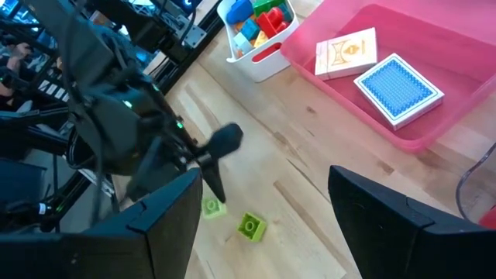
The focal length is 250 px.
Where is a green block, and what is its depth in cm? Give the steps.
Pixel: (253, 225)
Opposite edges: (247, 237), (257, 217)
Size in the image = √((257 − 247)² + (237 − 217)²) = 22 px
Real size ≈ 3.4 cm
Distance = focal length × real size / size in the image = 250 × 3.4 / 22 = 38.6 cm
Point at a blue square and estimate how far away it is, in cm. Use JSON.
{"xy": [250, 29], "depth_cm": 48.9}
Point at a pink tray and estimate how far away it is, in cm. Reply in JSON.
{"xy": [439, 32], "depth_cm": 34.9}
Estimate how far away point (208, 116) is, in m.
0.54
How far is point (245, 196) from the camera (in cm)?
41.8
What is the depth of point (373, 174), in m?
0.33
